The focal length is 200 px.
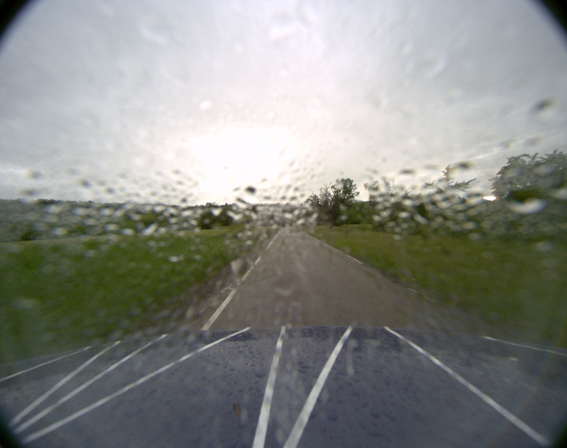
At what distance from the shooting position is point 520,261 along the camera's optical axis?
7799 millimetres

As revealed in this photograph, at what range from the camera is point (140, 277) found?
5208 millimetres

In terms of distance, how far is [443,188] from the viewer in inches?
1101

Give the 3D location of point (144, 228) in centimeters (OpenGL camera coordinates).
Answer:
(-4184, -72, -5956)

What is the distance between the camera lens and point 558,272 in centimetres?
634

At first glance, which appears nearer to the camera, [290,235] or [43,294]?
[43,294]

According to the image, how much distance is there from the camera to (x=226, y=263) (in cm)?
813

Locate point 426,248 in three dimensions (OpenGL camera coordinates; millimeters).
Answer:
(8253, -1309, -11584)

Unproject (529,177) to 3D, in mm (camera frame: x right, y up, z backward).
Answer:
(24962, 5013, -20301)

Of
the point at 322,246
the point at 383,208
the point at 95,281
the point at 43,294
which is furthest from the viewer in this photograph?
the point at 383,208

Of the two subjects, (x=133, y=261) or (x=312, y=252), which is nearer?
(x=133, y=261)

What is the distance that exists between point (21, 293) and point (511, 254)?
16235mm

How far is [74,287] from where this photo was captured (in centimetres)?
439

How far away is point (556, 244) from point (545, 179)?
22.5 feet

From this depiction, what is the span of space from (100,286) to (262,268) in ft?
15.4

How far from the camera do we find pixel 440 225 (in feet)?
89.3

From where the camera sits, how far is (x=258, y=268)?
7.85 m

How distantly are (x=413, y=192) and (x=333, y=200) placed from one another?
11.9 m

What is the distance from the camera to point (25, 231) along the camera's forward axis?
200 ft

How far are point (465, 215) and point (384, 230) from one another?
8.40 meters

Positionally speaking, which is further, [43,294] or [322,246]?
[322,246]

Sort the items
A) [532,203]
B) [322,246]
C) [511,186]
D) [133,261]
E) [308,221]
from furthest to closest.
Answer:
1. [308,221]
2. [511,186]
3. [532,203]
4. [322,246]
5. [133,261]

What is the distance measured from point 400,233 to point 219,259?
2104 centimetres
